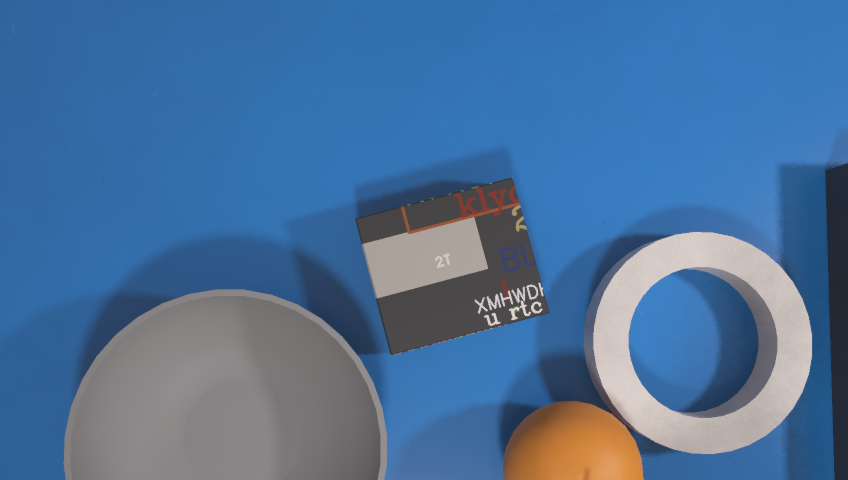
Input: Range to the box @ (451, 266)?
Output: 44.0 cm.
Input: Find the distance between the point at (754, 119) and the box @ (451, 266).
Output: 18.8 cm.
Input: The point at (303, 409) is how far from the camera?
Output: 45.8 cm.
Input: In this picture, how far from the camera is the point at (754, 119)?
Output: 48.1 cm.
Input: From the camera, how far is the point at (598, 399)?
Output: 46.6 cm.
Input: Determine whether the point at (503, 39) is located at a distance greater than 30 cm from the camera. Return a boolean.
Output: True
